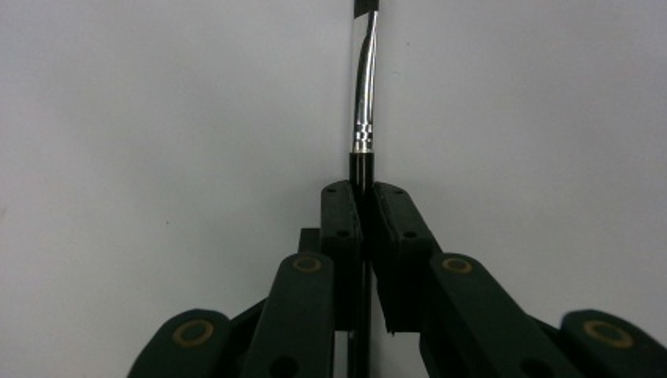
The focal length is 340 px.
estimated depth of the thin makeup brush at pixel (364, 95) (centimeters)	10.6
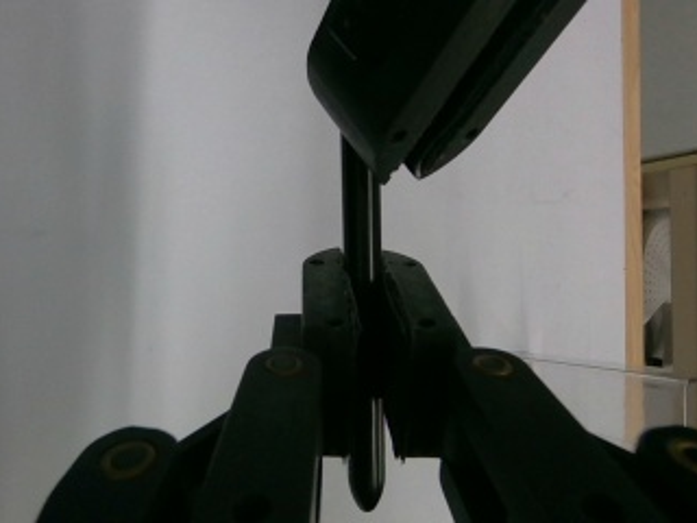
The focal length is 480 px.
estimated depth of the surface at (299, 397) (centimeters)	6.0
